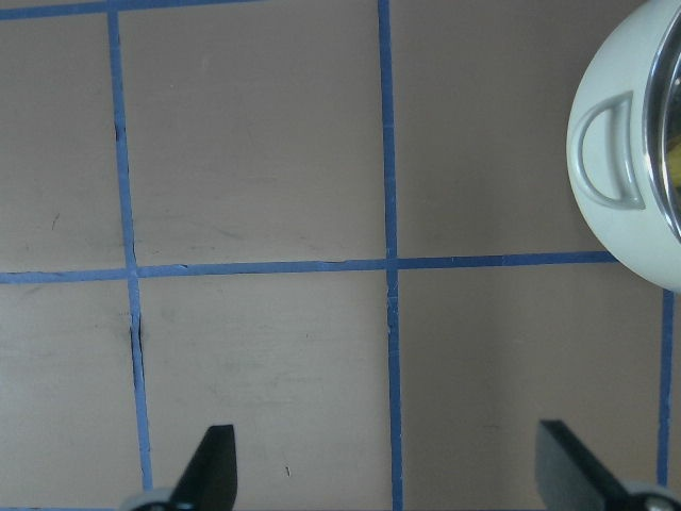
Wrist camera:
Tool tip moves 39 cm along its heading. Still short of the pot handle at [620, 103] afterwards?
No

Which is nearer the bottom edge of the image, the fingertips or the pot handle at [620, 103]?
The fingertips are closer to the bottom edge than the pot handle at [620, 103].

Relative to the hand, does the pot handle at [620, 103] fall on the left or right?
Right, I think.

